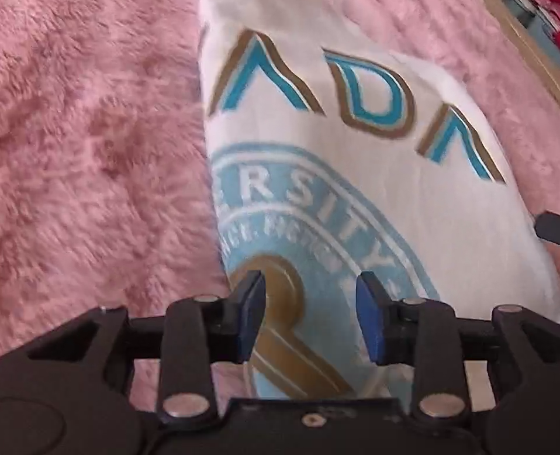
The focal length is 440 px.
point x=425, y=253 distance from viewpoint: 217 mm
viewer distance to point x=80, y=194: 181 mm
distance camera to point x=361, y=204: 211 mm
true distance point x=144, y=252 to point x=272, y=264: 57 mm
